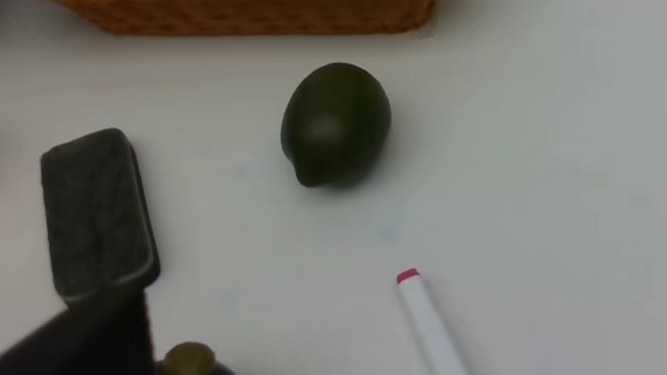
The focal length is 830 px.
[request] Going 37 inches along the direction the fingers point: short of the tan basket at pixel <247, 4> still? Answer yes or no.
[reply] no
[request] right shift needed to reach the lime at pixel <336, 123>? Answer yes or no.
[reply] no
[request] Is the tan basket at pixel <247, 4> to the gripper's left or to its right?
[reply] left
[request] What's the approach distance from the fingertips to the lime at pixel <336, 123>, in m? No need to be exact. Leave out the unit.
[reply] 0.30
